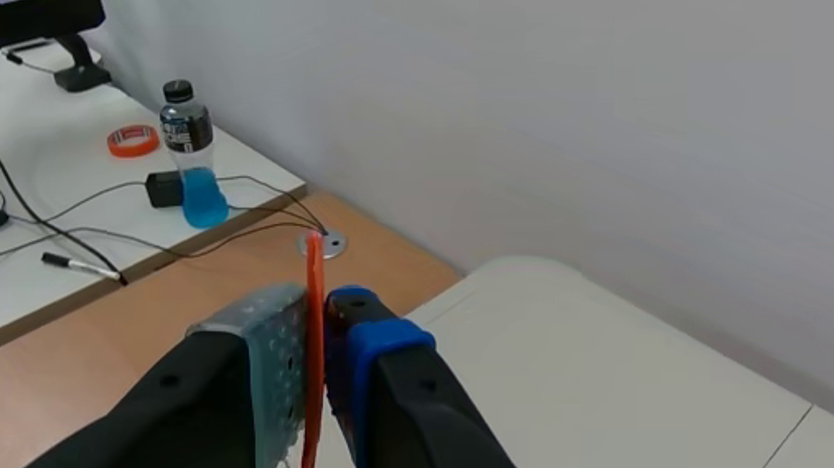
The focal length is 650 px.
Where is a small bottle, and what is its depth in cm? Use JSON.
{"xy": [185, 117], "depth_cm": 87.8}
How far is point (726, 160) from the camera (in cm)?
56.6
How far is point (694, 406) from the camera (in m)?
0.47
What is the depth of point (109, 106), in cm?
130.2
